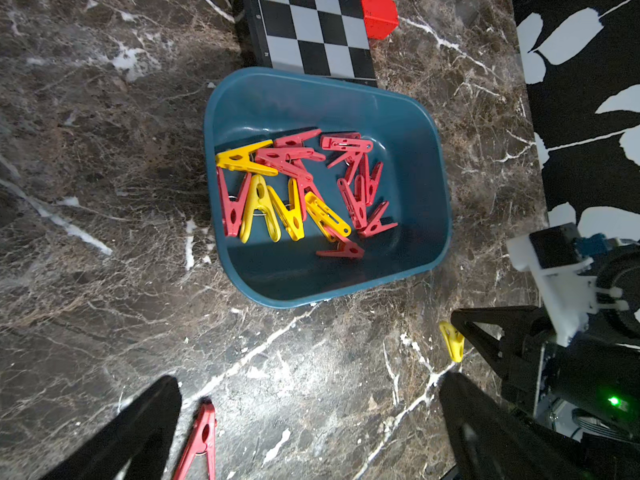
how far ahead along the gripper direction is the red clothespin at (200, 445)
5.1 centimeters.

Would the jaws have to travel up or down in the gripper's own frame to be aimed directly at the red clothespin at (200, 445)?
Down.

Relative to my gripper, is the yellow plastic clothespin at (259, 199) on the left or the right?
Left.

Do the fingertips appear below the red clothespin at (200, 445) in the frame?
No.

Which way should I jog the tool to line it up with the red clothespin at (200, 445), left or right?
Left.

